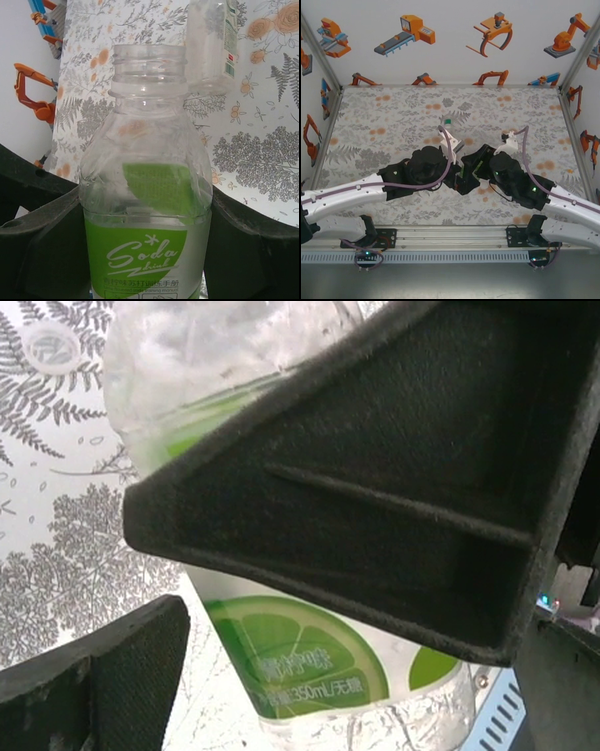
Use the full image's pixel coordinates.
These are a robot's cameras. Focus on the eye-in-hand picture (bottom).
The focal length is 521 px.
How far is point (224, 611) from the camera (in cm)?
12.2
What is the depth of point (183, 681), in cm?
32.2
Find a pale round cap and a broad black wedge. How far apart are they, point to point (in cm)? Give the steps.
Pale round cap: pixel (55, 346), depth ≈ 33.2 cm
Broad black wedge: pixel (427, 461), depth ≈ 8.9 cm
Gap across the image ≈ 22.9 cm
Depth gap = 33.2 − 8.9 = 24.3 cm
Total distance = √(gap across the image² + depth gap²) = √(22.9² + 24.3²) = 33.4 cm
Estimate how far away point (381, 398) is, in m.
0.086
